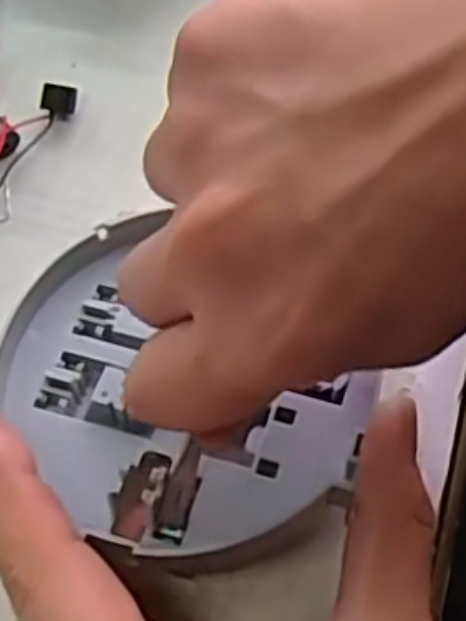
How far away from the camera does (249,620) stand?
26.8 centimetres

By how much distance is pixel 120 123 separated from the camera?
0.321 m

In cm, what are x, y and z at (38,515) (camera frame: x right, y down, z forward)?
(-4.3, 4.6, 22.4)

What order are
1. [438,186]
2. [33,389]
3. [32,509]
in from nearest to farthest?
[438,186]
[32,509]
[33,389]

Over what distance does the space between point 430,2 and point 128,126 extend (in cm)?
16.0

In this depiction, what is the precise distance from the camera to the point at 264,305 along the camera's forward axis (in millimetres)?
182

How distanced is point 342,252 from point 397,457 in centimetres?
7.7

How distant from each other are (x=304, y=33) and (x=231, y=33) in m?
0.015

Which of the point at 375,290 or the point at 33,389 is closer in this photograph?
the point at 375,290

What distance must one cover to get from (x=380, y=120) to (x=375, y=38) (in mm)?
17

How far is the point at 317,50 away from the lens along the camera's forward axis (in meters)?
0.181

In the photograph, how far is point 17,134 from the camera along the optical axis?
316 millimetres

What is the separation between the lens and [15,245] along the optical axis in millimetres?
308

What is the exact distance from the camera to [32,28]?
1.108 ft

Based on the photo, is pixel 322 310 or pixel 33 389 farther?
pixel 33 389

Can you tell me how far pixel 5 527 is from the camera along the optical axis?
0.223 meters

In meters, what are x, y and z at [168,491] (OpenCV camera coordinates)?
(-0.016, 0.045, 0.244)

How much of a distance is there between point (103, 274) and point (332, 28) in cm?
12.9

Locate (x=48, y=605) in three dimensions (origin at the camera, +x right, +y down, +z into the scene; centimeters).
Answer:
(-3.8, 6.1, 21.0)

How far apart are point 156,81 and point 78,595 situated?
184mm

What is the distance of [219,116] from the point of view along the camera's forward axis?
0.611 ft

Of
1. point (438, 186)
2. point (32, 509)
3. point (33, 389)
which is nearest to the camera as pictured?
point (438, 186)
